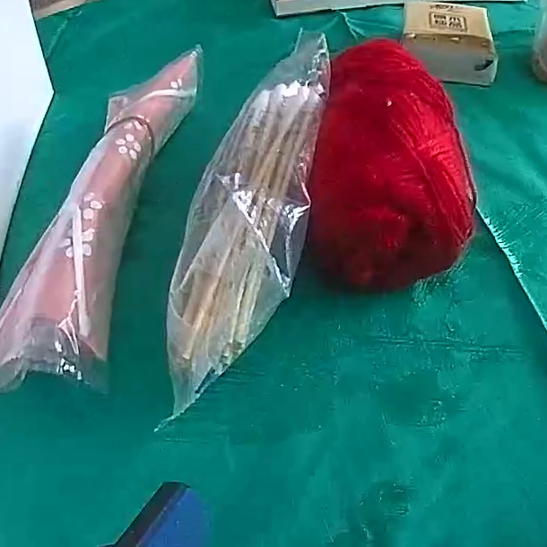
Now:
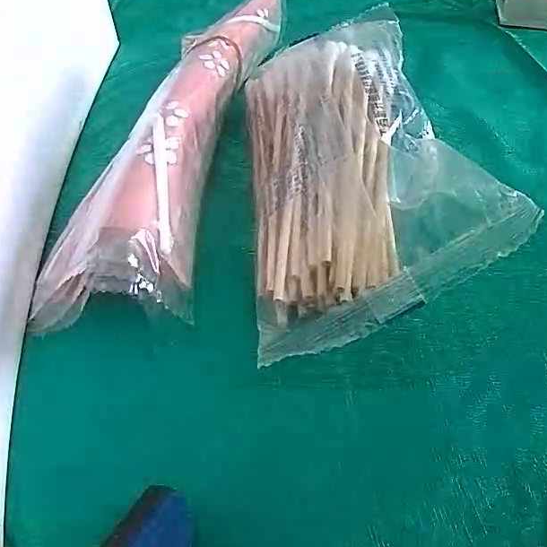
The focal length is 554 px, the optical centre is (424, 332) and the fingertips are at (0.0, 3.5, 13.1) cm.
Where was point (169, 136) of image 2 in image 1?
[85, 229]
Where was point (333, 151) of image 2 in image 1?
[225, 229]
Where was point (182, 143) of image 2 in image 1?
[96, 233]
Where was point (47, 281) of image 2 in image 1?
out of view
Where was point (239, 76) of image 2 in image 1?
[154, 148]
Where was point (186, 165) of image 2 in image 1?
[101, 249]
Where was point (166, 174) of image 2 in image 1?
[82, 266]
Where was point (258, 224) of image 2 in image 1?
[167, 291]
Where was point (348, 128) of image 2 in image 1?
[237, 208]
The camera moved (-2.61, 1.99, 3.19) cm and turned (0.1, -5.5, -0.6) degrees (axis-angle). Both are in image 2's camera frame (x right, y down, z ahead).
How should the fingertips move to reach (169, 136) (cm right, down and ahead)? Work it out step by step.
Match in image 1: (85, 229)
Lens distortion: large, but it has little effect on this depth
With the camera's turn undone = (85, 229) rotated by (-0.1, 5.5, 0.6) degrees = (155, 232)
Parallax in y = 232 - 136 = 96 px
Pixels from centre = 232 - 332 = -100 px
Depth = (focal length * move down - pixels from centre * move ahead) / parallax = (554 * 1.99 - (-100) * 3.19) / 96 = (1102.46 - (-319)) / 96 = 1421.46 / 96 = 14.8 cm
Right of the camera ≈ -7.8 cm
Down from the camera ≈ -6.0 cm
Offset = (right, down, depth) - fingertips = (-7.8, -6.0, 14.8) - (0.0, 3.5, 13.1) = (-7.8, -9.5, 1.7) cm
Between the fingers? no
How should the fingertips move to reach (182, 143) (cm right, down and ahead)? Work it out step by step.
Match in image 1: (96, 233)
Lens distortion: large, but it has little effect on this depth
With the camera's turn undone = (96, 233) rotated by (-0.1, 5.5, 0.6) degrees = (165, 236)
Parallax in y = 236 - 143 = 93 px
Pixels from centre = 236 - 332 = -96 px
Depth = (focal length * move down - pixels from centre * move ahead) / parallax = (554 * 1.99 - (-96) * 3.19) / 93 = (1102.46 - (-306.24)) / 93 = 1408.7 / 93 = 15.1 cm
Right of the camera ≈ -7.5 cm
Down from the camera ≈ -5.8 cm
Offset = (right, down, depth) - fingertips = (-7.5, -5.8, 15.1) - (0.0, 3.5, 13.1) = (-7.5, -9.3, 2.0) cm
Between the fingers? no
